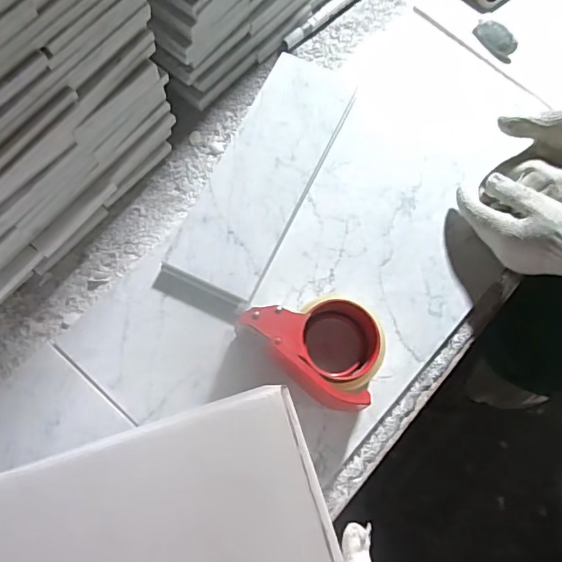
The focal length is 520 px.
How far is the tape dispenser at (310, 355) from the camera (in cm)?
51.4
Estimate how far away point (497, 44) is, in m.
0.644
